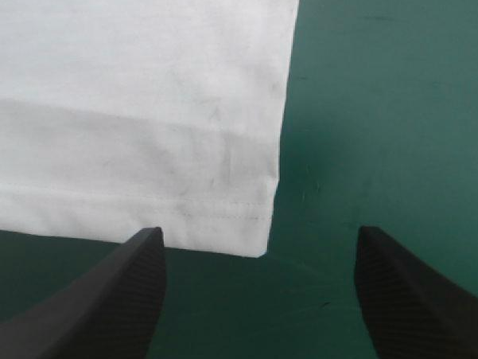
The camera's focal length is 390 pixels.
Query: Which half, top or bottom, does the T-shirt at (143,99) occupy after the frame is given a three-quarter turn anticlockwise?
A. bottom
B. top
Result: B. top
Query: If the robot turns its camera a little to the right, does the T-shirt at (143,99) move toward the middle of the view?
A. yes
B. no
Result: B. no
